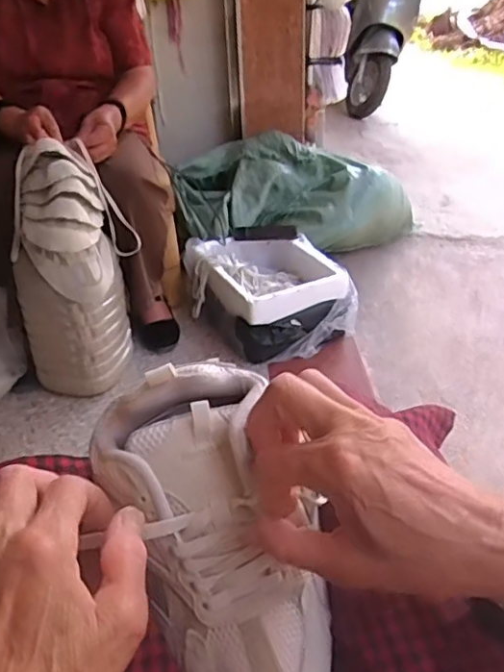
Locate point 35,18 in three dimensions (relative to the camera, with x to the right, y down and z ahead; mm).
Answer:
(-444, -650, 1190)

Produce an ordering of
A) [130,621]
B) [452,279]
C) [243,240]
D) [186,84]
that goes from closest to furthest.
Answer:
[130,621] → [243,240] → [452,279] → [186,84]

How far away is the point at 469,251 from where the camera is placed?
185.8 centimetres

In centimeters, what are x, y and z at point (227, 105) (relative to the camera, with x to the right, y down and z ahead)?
(-8.0, -75.1, 189.1)

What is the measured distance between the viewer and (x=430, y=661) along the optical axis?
1.059 feet

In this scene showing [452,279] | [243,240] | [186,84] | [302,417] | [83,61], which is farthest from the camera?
[186,84]

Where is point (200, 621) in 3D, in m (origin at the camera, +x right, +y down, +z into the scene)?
(-0.029, 0.159, 0.329)

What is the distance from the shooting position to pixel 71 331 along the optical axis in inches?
44.64

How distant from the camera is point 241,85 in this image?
6.107 ft

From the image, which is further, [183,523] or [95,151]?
[95,151]

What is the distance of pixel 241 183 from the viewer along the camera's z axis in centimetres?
161.7

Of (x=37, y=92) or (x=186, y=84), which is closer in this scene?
(x=37, y=92)

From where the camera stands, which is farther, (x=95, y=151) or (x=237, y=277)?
(x=237, y=277)

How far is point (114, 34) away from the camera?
1253 millimetres

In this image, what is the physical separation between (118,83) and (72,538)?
1177mm

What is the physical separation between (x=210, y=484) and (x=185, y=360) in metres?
0.937

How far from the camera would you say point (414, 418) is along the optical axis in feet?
1.376

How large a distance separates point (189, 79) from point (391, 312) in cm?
103.5

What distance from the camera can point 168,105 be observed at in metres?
1.965

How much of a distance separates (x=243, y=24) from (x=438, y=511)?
72.40 inches

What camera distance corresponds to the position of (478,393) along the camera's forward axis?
122.0 cm

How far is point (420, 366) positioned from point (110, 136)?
2.686ft

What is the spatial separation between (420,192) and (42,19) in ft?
5.012
